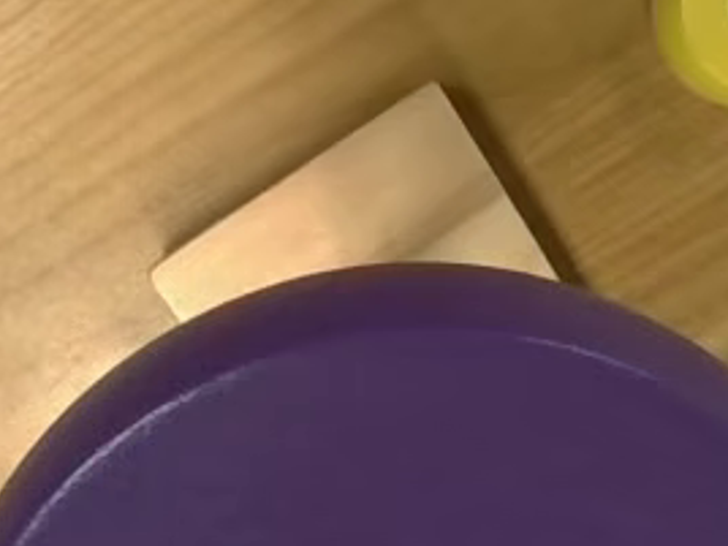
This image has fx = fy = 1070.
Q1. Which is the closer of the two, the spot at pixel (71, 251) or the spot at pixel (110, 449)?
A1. spot at pixel (110, 449)

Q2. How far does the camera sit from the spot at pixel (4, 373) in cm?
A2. 28.3

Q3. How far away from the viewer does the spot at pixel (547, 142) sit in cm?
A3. 27.7

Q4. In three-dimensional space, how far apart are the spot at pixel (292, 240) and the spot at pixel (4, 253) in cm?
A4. 7.7

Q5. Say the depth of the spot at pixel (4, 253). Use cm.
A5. 27.7

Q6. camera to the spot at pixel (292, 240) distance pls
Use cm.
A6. 25.9

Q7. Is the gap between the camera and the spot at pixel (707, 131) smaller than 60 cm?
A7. Yes

